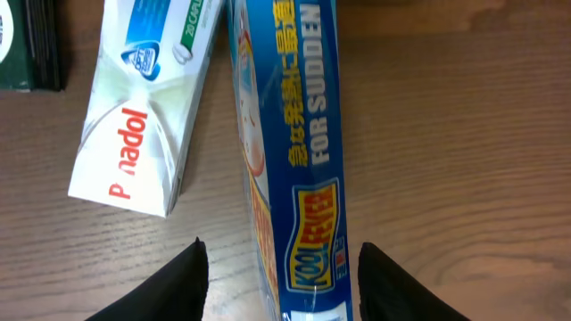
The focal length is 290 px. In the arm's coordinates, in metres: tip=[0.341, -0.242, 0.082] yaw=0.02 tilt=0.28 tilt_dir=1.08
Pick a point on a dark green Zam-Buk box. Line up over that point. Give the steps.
Dark green Zam-Buk box: pixel (28, 45)
Where the gripper would land: (282, 265)
Error right in the image ≈ -0.110 m
Error up in the image ≈ 0.079 m
Image right, in the arm's axes = (cos(yaw), sin(yaw)) = (cos(0.02), sin(0.02)) = (1.000, 0.020)
Image up, in the arm's axes = (-sin(yaw), cos(yaw)) = (-0.020, 1.000)
Move = error right × image right + error up × image up = -0.110 × (1.000, 0.020) + 0.079 × (-0.020, 1.000) = (-0.112, 0.077) m
Target = tip + move = (0.341, -0.242) + (-0.112, 0.077) = (0.229, -0.165) m
Distance to move = √((-0.112)² + 0.077²) = 0.136 m
Lined up before moving (within 0.02 m)? 0.136 ≥ 0.02, so no
